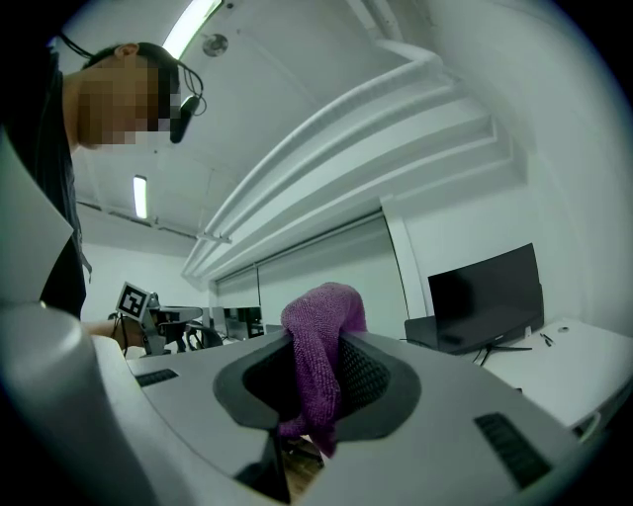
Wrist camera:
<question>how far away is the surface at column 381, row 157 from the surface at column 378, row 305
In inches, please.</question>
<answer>41.7</answer>
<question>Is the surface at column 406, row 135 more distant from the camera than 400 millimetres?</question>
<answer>Yes</answer>
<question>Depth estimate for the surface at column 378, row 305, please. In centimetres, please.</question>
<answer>104.3</answer>
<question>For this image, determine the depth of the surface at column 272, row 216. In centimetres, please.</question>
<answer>142.5</answer>
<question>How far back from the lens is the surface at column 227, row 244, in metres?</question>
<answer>1.974</answer>
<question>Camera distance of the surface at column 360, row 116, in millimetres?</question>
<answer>1054</answer>
